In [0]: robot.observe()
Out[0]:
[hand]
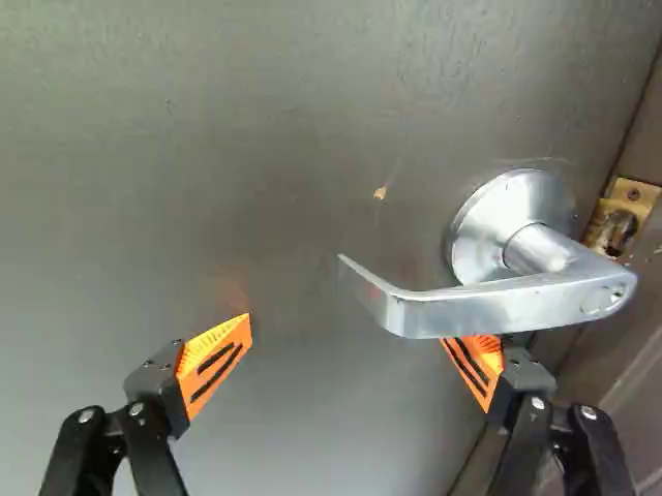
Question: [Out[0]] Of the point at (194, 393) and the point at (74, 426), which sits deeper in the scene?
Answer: Ranking the point at (194, 393) and the point at (74, 426) by depth, the farther comes out as the point at (194, 393).

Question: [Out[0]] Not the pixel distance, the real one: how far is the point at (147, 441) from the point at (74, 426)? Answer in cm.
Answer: The point at (147, 441) and the point at (74, 426) are 3.4 centimeters apart.

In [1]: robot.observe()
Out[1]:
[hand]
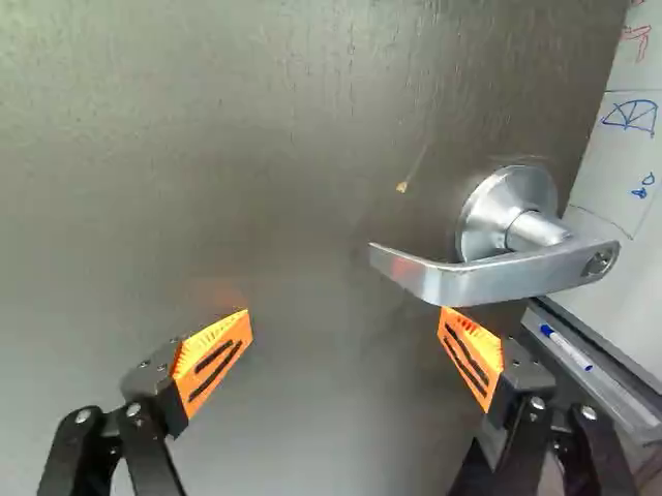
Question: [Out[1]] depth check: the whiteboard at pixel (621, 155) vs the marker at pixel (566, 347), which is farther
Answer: Between the whiteboard at pixel (621, 155) and the marker at pixel (566, 347), the more distant from the lens is the marker.

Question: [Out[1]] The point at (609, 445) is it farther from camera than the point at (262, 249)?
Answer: No.

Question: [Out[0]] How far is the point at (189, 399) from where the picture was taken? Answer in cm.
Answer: From where the picture was taken, the point at (189, 399) is about 11.9 centimeters away.

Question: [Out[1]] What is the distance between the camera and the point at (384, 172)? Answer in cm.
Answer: The z-distance from the camera to the point at (384, 172) is 20.4 centimeters.

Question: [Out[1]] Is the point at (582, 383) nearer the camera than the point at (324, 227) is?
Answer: No.

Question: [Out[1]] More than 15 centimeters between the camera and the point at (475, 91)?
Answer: Yes.

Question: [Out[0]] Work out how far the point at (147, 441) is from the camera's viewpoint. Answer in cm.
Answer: Measured from the camera, the point at (147, 441) is 8.9 centimeters away.

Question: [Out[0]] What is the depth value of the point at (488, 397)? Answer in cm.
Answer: The range from the camera to the point at (488, 397) is 12.2 centimeters.

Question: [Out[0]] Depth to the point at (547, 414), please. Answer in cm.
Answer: The point at (547, 414) has a depth from the camera of 9.8 centimeters.

